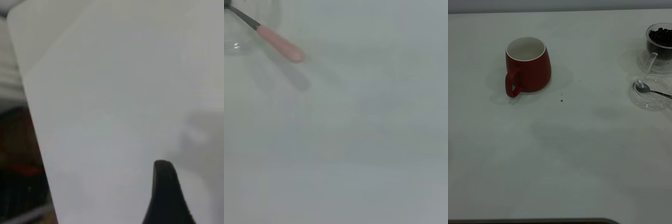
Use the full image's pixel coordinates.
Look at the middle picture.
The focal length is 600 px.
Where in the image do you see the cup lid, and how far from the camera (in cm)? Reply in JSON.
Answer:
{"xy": [227, 34], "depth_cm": 53.7}

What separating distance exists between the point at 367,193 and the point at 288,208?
6.3cm

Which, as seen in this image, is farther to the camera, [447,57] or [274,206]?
[447,57]

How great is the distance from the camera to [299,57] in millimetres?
525

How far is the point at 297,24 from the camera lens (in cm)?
54.4

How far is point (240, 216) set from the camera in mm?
464

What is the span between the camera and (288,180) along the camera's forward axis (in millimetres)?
478

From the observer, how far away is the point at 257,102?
50.7 centimetres

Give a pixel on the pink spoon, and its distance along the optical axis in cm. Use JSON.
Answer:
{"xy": [251, 22], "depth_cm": 54.2}

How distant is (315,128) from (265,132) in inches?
1.63

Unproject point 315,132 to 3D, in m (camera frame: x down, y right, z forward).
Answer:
(0.017, -0.017, 0.497)

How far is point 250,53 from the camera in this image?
529 millimetres

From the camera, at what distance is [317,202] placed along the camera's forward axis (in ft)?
1.542

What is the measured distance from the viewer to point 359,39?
0.538m

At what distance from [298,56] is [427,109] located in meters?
0.121

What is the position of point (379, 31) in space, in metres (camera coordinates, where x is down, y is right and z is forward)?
(-0.074, 0.040, 0.543)

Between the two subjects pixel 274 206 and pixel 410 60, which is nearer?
pixel 274 206

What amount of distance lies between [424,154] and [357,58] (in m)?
0.105

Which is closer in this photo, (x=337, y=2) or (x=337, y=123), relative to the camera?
(x=337, y=123)
